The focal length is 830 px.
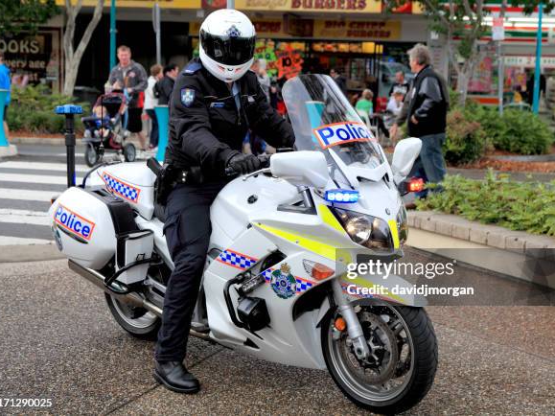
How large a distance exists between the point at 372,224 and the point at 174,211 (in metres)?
1.18

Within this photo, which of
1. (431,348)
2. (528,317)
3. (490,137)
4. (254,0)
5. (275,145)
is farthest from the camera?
(254,0)

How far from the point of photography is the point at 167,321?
14.1 ft

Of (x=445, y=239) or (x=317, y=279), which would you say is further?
(x=445, y=239)

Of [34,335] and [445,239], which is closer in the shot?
[34,335]

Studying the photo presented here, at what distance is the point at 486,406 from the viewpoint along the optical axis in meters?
4.14

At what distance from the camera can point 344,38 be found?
28439 millimetres

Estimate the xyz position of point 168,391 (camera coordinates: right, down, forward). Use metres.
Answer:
(-0.57, 0.96, 4.31)

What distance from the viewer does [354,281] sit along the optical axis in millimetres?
3787

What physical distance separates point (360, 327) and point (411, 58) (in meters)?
6.54

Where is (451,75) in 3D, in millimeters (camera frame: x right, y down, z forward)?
(5881, -4475, 27807)

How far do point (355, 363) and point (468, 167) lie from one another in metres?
12.0

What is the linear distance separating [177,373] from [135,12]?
1039 inches

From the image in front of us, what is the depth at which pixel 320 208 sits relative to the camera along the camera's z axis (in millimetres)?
3741

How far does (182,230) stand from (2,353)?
4.81ft

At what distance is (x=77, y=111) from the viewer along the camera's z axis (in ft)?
22.8

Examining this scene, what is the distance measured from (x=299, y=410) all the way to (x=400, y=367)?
581 mm

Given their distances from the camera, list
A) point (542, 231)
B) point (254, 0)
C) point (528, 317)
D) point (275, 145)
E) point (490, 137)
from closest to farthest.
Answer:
point (275, 145) → point (528, 317) → point (542, 231) → point (490, 137) → point (254, 0)

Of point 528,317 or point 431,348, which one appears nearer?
point 431,348

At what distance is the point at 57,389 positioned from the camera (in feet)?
14.2

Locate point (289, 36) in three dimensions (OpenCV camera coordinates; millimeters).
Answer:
(433, -5939, 28670)

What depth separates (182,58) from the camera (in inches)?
1189

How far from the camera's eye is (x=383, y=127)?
2076 centimetres
